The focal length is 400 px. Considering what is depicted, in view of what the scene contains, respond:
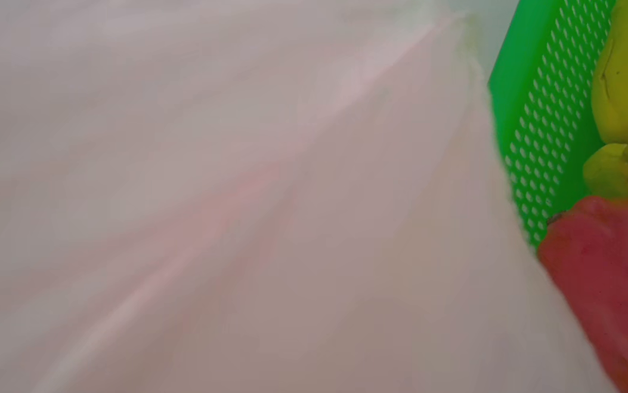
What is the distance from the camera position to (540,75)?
0.234m

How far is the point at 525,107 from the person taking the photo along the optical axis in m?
0.228

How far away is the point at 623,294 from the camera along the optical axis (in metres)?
0.167

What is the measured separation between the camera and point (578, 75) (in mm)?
266

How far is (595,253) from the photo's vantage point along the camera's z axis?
0.584 feet

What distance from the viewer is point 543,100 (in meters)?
0.241

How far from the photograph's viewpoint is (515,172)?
232mm

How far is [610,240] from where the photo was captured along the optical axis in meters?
0.176
